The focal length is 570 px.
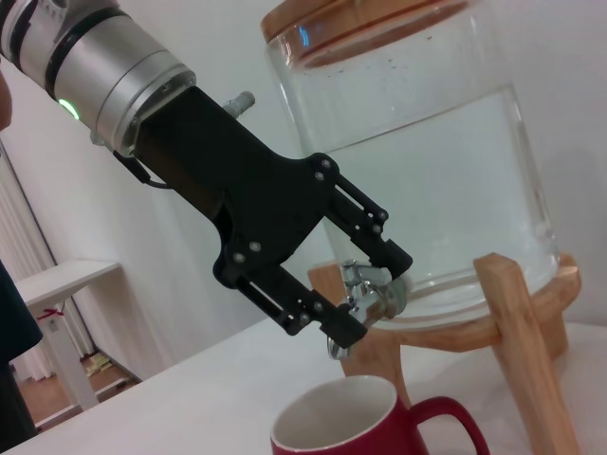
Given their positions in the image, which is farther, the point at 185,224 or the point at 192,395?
the point at 185,224

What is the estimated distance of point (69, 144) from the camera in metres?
1.86

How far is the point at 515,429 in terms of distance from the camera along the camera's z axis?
431 mm

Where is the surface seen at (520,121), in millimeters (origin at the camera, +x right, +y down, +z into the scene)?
(137, -71, 377)

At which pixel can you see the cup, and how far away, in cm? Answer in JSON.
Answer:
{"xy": [375, 431], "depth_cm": 32.9}

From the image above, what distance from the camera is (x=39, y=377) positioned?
306.5 cm

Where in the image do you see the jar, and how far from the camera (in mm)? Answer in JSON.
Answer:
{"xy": [427, 161], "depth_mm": 359}

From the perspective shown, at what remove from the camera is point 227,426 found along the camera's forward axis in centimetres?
59.1

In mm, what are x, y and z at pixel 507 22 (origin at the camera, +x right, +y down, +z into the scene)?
(172, -182, 505)

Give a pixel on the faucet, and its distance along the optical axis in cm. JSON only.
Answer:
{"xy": [369, 289], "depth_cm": 37.7}

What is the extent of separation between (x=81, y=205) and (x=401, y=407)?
1.94 meters

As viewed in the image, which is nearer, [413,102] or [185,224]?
[413,102]

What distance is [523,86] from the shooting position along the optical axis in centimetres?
51.5

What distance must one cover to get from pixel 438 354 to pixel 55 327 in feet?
5.59

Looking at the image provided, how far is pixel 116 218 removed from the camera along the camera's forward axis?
5.767 feet

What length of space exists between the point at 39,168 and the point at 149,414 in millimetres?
2032

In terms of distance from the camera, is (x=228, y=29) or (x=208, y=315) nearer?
(x=228, y=29)

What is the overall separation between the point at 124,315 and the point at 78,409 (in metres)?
0.41

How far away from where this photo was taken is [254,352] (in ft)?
2.52

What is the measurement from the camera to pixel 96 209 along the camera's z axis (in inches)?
75.62
